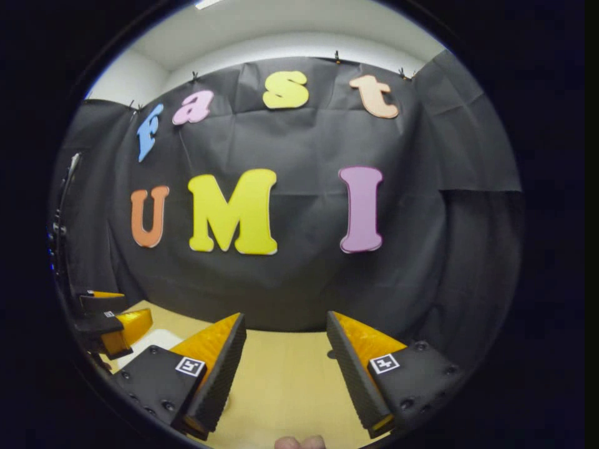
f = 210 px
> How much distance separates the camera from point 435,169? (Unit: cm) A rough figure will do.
about 72 centimetres
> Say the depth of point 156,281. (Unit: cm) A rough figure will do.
about 72 centimetres
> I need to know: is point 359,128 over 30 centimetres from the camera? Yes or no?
yes
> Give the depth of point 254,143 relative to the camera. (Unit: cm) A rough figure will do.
about 69 centimetres
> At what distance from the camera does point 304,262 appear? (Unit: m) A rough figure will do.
about 0.65 metres
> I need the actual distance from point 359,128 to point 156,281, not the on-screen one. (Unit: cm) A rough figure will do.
about 119 centimetres
